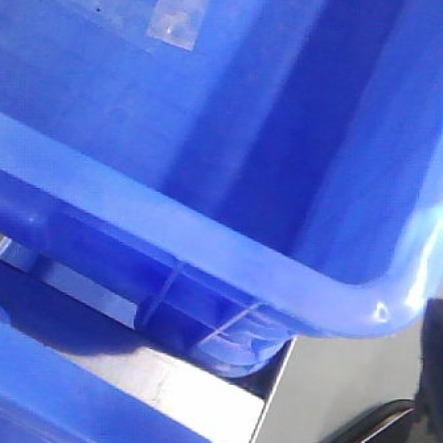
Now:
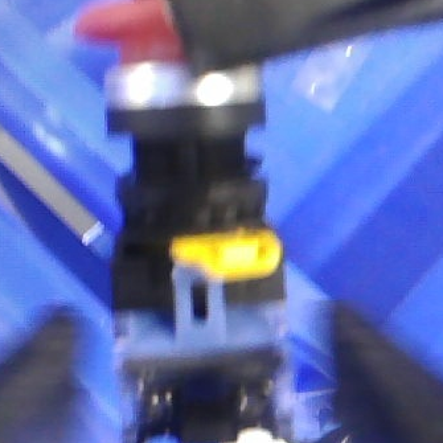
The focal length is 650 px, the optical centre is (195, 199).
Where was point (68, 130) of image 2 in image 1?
out of view
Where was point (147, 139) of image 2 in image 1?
moved
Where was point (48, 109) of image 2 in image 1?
out of view
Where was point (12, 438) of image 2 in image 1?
on the gripper
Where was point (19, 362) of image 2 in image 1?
on the gripper
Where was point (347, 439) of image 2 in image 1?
on the gripper
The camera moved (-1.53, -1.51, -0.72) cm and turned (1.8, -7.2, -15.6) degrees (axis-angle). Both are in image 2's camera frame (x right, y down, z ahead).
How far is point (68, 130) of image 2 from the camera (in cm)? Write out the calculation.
Match in image 1: out of view, so can't triangulate
Depth by eye ≈ 22.2 cm
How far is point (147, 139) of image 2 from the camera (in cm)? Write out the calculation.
Match in image 1: it moved, so can't triangulate
Depth by eye ≈ 12.0 cm
